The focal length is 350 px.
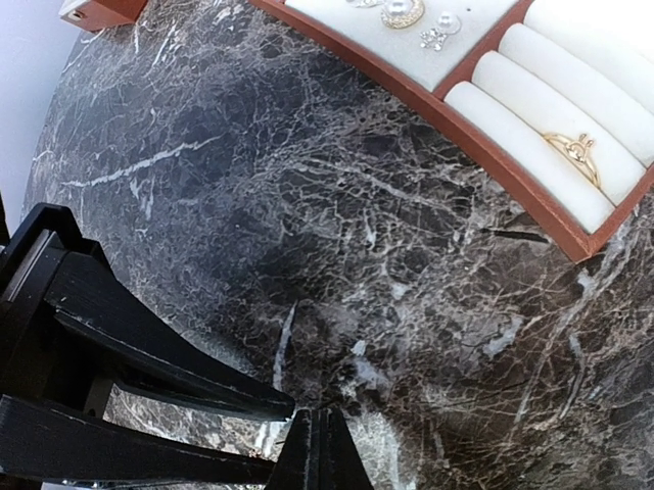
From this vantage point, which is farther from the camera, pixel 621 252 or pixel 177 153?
pixel 177 153

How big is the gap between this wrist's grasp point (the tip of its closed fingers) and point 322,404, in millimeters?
30

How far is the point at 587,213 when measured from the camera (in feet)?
0.220

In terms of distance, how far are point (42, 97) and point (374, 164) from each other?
673 millimetres

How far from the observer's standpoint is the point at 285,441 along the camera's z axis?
7.5 centimetres

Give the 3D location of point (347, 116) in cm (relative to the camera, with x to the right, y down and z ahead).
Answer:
(1.2, -5.1, 13.1)

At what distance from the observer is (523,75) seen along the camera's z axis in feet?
0.253

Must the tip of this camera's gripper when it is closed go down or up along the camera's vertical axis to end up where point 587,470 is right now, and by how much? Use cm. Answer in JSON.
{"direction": "down", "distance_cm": 1.8}

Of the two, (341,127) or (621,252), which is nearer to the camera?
(621,252)

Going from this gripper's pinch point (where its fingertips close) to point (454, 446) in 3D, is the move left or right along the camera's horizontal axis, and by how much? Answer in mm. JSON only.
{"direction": "right", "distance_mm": 44}

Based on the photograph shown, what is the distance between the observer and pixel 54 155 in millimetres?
362

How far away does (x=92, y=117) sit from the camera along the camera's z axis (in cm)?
29.2

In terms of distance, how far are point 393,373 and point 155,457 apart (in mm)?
78

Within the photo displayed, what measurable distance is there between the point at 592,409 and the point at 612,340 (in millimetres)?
22

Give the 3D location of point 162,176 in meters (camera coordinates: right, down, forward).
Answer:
(-0.093, -0.042, 0.195)

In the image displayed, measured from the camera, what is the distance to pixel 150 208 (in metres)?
0.198

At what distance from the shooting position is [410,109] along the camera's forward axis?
118 mm

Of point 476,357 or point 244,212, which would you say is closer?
point 476,357

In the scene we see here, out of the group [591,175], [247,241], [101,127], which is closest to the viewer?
[591,175]

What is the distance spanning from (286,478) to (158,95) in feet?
0.798

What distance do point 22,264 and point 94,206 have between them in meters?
0.200

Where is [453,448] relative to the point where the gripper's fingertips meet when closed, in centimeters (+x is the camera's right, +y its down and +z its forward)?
(4.4, 1.4, 0.2)

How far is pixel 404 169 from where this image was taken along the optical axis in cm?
11.7

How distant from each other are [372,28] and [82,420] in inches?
5.60

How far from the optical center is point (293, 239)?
13.8 cm

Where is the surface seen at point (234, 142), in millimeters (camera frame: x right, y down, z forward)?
(-41, -51, 164)

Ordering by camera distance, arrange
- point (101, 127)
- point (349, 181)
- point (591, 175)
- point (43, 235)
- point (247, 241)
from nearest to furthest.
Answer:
point (591, 175) < point (43, 235) < point (349, 181) < point (247, 241) < point (101, 127)
